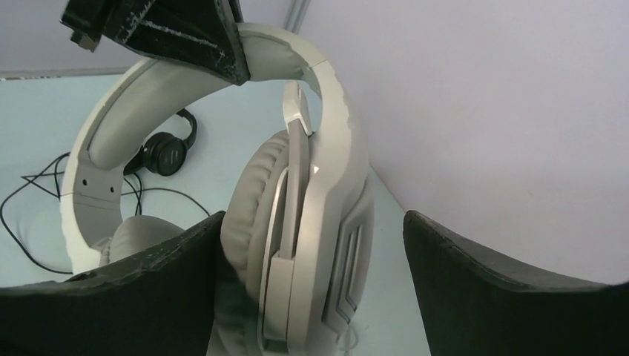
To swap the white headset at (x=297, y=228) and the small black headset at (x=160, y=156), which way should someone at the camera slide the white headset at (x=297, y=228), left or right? left
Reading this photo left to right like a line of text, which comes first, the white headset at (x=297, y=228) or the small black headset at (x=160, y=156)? the small black headset
